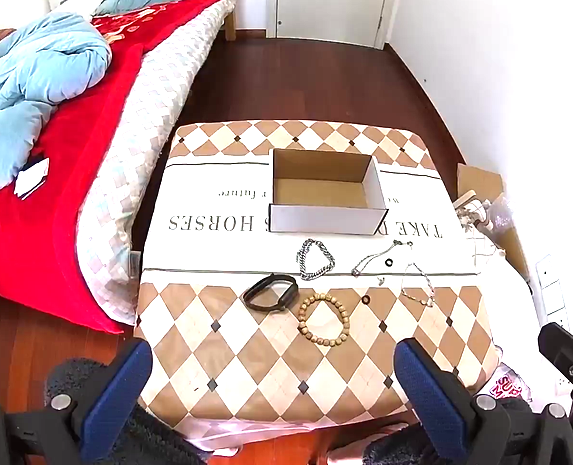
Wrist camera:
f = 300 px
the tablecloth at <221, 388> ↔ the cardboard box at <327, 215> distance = 29 cm
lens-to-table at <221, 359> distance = 36 cm
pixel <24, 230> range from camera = 38 cm
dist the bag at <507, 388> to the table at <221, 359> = 78 cm
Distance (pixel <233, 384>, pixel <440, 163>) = 136 cm
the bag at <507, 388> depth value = 56 cm
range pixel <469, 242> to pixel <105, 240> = 94 cm
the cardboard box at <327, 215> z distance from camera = 43 cm
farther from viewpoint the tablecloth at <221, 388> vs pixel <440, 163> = pixel <440, 163>
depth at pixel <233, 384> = 34 cm
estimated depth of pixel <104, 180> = 48 cm
